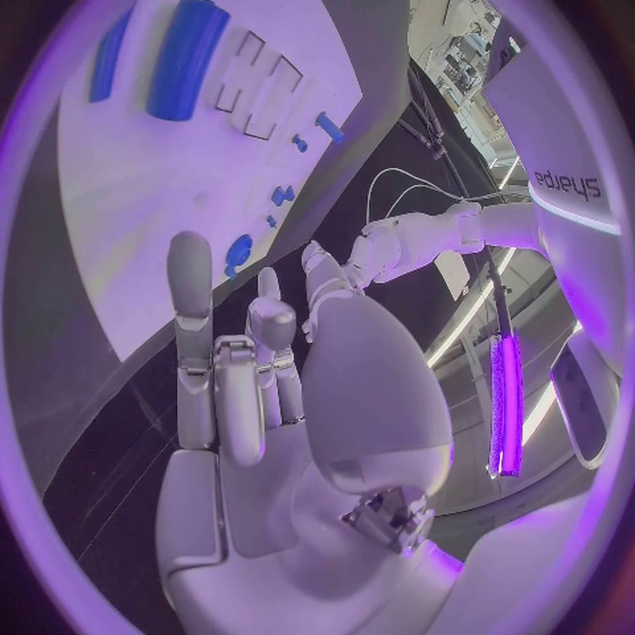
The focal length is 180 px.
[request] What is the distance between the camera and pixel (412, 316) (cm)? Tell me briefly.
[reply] About 103.0 cm from the camera.
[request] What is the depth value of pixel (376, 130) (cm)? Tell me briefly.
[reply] 40.3 cm.
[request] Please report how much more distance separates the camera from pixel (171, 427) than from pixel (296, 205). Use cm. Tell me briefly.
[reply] Around 16.1 cm, I think.
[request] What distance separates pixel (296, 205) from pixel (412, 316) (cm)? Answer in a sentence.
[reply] The distance is about 94.6 cm.
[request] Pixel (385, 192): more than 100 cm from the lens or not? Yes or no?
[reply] no
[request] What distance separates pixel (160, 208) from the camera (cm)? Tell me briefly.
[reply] Estimated at 11.9 cm.
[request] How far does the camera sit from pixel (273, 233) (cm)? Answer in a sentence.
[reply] It's about 41.4 cm away.
